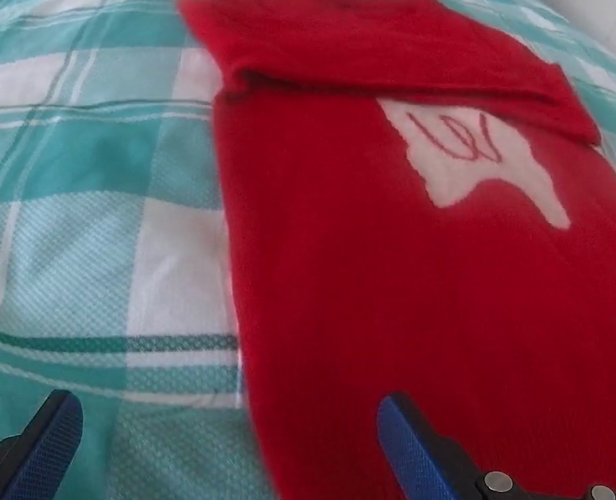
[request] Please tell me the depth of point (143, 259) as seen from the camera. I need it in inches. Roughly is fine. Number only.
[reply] 6
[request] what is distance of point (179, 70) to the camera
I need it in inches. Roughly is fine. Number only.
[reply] 11
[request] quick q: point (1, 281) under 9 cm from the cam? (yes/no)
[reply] no
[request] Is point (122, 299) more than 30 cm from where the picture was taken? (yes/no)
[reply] no
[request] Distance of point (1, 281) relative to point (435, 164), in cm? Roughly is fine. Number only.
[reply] 24
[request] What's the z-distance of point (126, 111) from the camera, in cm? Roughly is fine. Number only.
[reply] 23
